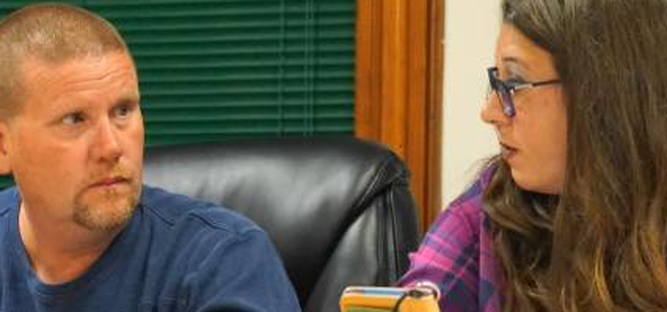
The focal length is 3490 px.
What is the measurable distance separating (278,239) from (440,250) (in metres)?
0.43

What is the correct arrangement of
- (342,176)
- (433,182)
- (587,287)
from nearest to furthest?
(587,287), (342,176), (433,182)

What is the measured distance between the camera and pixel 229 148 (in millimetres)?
5178

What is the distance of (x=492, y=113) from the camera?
4232 millimetres

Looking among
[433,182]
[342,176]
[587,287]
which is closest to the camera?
[587,287]

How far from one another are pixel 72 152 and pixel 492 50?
2.15m

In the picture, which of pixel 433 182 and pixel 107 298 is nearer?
pixel 107 298

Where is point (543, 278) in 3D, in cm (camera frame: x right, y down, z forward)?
(26, 15, 431)

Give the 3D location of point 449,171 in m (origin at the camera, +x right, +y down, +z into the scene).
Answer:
(0.22, 0.03, 6.52)

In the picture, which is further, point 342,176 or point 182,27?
point 182,27

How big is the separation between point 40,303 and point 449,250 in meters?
0.56

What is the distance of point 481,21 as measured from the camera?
6481mm

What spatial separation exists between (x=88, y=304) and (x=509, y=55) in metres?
0.61

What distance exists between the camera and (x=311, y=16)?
6.88 m

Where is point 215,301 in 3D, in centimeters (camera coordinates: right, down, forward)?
(-14, 17, 413)

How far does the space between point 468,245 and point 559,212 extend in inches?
15.3

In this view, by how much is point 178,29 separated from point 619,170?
2.96 meters

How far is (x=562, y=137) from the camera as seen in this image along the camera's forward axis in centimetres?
424

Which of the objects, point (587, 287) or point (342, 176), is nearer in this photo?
point (587, 287)

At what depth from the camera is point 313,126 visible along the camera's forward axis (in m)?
6.88

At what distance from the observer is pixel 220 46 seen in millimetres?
7002

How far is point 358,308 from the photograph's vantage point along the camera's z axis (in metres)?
3.30

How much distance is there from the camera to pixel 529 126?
13.9ft
